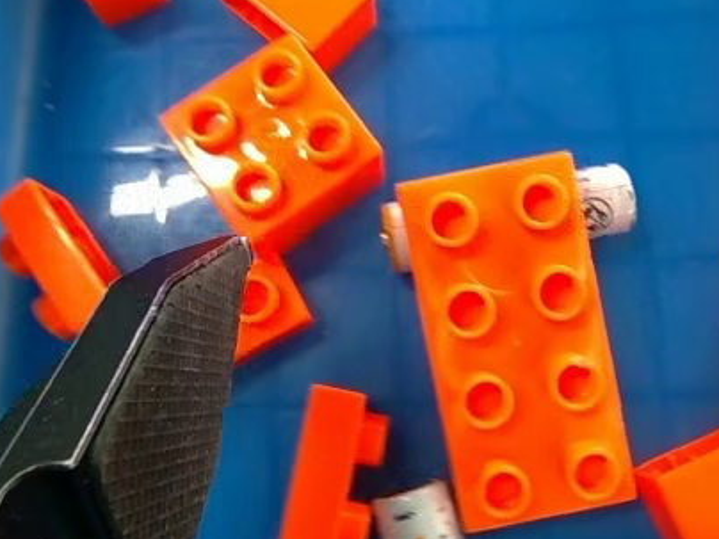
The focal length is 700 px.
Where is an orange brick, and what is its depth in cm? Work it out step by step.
Pixel: (525, 386)
Edge pixels: (483, 167), (551, 515)
Span in pixels = sqrt((551 - 483)**2 + (515 - 167)**2) = 355 px
Real span ~ 6.1 cm
Distance from the camera = focal length * real span / span in pixels = 700 * 6.1 / 355 = 12.0 cm
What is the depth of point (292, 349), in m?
0.138
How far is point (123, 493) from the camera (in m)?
0.063
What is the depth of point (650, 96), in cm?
15.0
